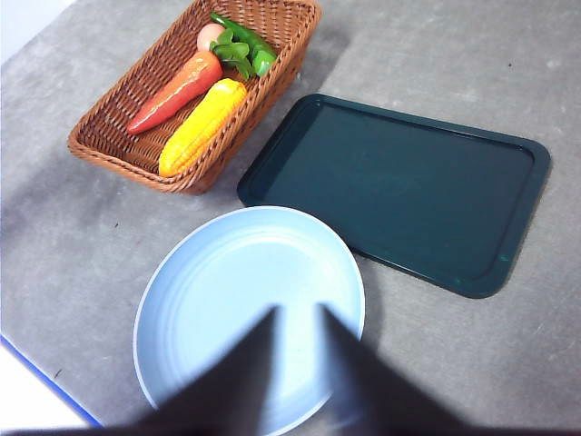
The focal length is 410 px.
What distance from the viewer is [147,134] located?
0.51 metres

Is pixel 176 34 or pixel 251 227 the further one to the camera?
pixel 176 34

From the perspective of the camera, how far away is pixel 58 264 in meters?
0.45

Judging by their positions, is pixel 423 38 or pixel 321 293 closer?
pixel 321 293

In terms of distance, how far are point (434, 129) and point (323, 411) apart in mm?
278

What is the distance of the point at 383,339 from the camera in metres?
0.32

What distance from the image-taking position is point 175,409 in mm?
70

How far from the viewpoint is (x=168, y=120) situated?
0.51 metres

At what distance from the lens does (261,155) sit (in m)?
0.44

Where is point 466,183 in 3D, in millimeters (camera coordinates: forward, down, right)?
(367, -30, 151)

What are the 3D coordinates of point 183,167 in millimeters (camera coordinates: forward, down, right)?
(415, -50, -115)

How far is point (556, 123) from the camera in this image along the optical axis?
1.245ft

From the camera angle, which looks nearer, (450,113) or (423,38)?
(450,113)

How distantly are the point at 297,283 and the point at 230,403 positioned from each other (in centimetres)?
29.3

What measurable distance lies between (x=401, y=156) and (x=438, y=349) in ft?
0.60

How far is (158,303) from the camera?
0.37 m

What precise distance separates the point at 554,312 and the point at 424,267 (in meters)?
0.10

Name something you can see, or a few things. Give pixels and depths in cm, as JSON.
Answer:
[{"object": "plate", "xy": [192, 282], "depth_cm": 39.0}]
